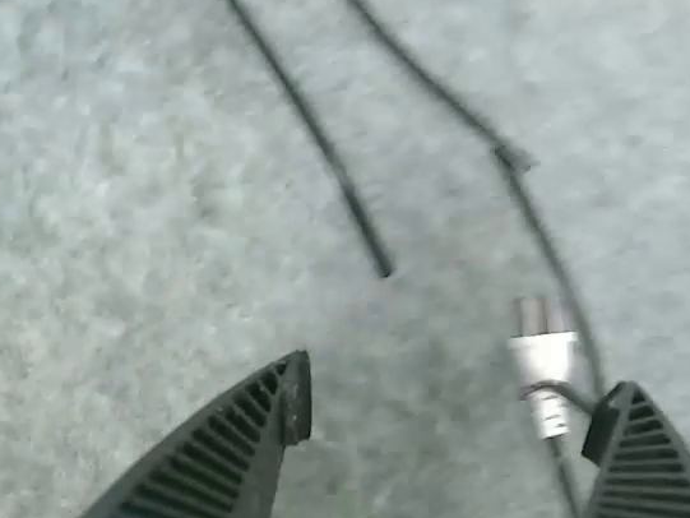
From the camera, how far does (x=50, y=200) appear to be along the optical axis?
0.175 m

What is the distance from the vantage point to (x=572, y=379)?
230mm

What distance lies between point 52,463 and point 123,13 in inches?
5.75

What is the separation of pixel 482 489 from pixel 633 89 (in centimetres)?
21.7

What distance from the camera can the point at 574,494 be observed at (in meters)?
0.214

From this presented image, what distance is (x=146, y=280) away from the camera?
0.179 metres

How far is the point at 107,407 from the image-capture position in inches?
6.50

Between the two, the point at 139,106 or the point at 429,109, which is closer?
the point at 139,106

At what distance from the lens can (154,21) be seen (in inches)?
8.08

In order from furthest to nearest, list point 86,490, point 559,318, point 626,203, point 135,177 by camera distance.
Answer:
point 626,203 → point 559,318 → point 135,177 → point 86,490

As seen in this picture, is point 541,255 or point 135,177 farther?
point 541,255

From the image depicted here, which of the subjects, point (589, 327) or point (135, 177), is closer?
point (135, 177)

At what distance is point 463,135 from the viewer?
243 millimetres

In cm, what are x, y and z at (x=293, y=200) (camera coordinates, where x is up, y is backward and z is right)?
(2.1, -20.5, -1.8)

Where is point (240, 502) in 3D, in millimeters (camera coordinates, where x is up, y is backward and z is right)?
(-38, -89, -16)

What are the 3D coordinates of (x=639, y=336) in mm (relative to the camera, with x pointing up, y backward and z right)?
(-34, -250, 130)

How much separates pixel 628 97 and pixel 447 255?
14.9cm

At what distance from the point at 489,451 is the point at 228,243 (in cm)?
11.9

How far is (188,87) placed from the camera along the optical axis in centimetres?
20.2

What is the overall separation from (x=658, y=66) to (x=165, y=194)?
27.0 centimetres

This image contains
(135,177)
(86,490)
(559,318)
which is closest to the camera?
(86,490)

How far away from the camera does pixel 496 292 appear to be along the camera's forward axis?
22.7 centimetres

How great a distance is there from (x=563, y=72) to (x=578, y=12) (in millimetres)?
42
